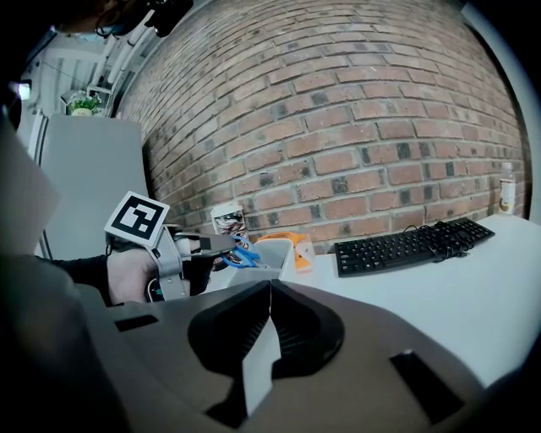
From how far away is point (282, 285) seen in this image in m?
0.10

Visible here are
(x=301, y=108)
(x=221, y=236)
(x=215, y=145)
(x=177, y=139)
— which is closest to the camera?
(x=221, y=236)

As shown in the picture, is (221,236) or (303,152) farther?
(303,152)

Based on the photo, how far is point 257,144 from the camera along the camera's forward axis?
1.068ft

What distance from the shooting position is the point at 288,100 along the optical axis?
26.7 centimetres

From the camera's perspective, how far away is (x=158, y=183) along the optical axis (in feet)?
1.71

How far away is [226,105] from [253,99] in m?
0.09

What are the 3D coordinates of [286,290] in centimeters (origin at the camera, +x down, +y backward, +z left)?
(5.4, -8.6, -1.2)

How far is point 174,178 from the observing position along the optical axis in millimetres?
468

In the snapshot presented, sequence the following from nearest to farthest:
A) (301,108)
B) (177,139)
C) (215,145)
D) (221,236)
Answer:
(221,236) → (301,108) → (215,145) → (177,139)

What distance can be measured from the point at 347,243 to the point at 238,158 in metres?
0.38

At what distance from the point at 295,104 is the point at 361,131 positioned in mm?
179

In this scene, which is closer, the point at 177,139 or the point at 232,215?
the point at 232,215

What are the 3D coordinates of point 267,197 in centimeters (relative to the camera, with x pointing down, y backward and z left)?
(-5.5, -35.6, 1.1)

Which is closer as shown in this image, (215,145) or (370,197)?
(370,197)

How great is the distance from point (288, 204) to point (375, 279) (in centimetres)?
26.2

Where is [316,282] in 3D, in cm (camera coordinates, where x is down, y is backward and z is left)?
(13.0, -22.8, -8.9)

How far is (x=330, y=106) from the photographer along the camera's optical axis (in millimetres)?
243

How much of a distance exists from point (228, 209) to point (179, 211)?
1.161 feet

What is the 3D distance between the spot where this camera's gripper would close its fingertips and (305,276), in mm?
184

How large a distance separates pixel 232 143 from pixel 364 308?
0.44m

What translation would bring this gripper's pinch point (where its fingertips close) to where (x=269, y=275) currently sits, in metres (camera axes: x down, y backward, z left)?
(0.046, -0.099, -0.003)

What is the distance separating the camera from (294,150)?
300 mm

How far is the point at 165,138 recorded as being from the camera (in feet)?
1.44

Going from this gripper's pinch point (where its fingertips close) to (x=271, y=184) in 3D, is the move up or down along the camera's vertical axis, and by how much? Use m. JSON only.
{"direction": "up", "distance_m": 0.141}

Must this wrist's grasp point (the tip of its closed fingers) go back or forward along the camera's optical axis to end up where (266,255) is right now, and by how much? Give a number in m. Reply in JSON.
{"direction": "forward", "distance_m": 0.158}

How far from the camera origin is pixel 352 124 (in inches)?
9.40
